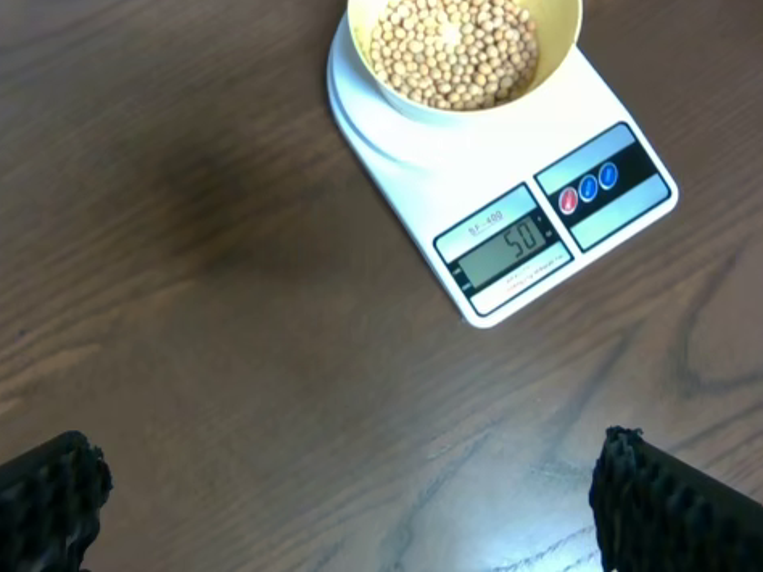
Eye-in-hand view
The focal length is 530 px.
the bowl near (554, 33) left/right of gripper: right
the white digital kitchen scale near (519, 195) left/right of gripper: right
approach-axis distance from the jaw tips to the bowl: 25cm
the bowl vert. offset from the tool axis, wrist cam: up: 7cm
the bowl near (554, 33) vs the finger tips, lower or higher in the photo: higher
